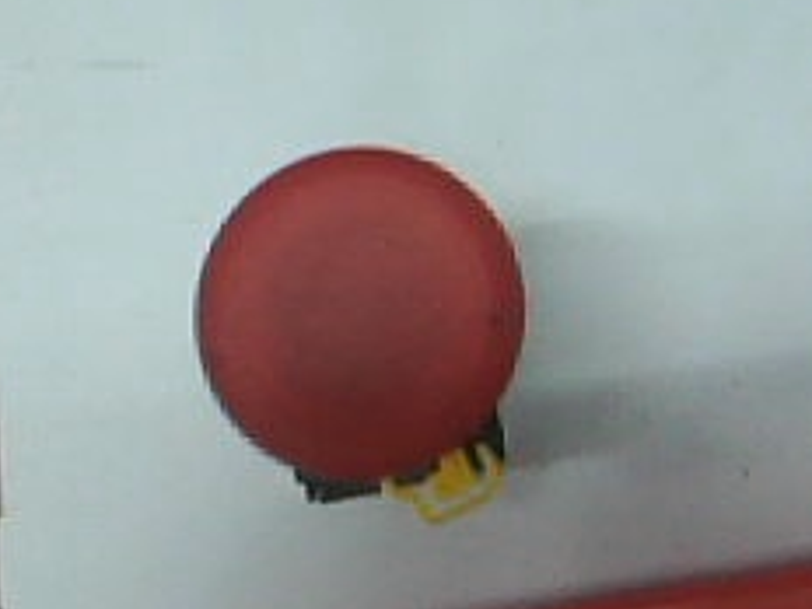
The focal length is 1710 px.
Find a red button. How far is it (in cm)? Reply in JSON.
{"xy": [358, 288], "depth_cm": 20.5}
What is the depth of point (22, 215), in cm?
28.2
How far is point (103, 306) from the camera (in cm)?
27.8
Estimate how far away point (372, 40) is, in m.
0.293
